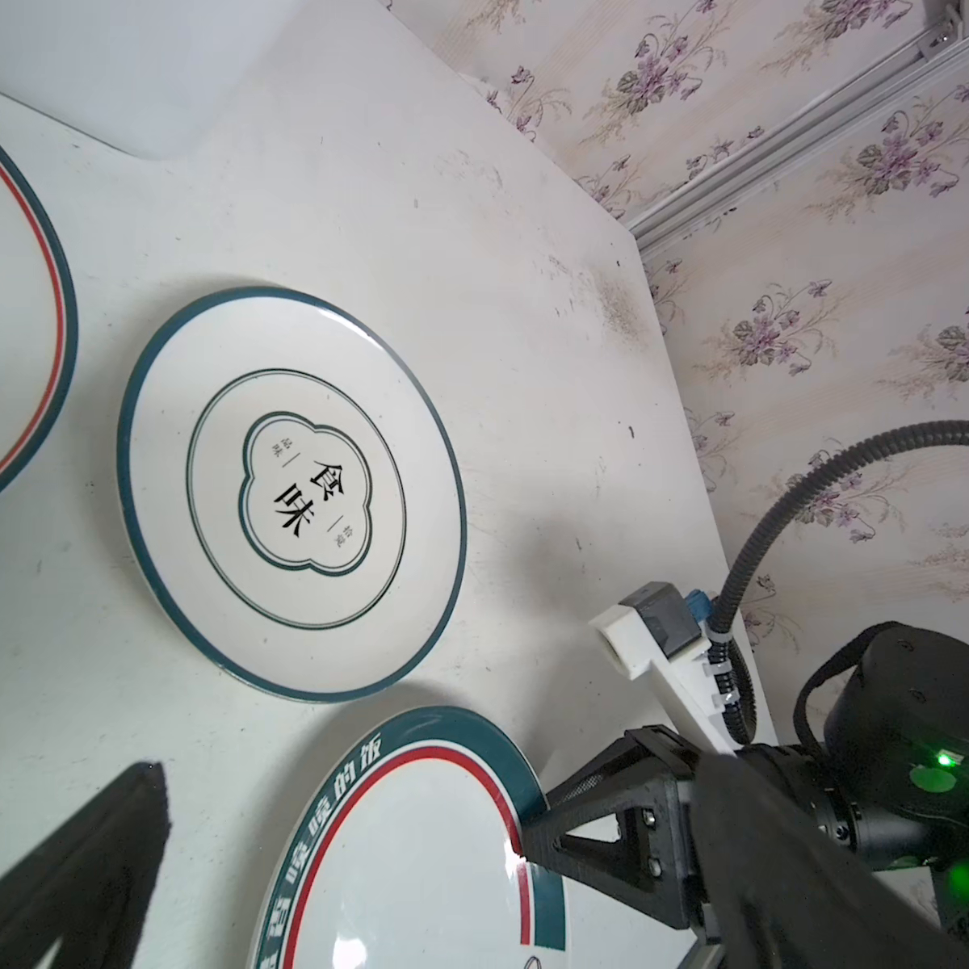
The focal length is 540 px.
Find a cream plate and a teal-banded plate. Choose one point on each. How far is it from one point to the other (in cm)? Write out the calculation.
Cream plate: pixel (287, 462), depth ~ 25.0 cm
Teal-banded plate: pixel (405, 879), depth ~ 24.0 cm
Offset in the image plane ~ 18.2 cm
Depth offset = 25.0 - 24.0 = 1.0 cm
Total distance = sqrt(offset in the image plane**2 + depth offset**2) = sqrt(18.2**2 + 1.0**2) = 18.2 cm
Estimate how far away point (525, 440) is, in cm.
41.6
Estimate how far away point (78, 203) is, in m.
0.219
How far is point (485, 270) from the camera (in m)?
0.445
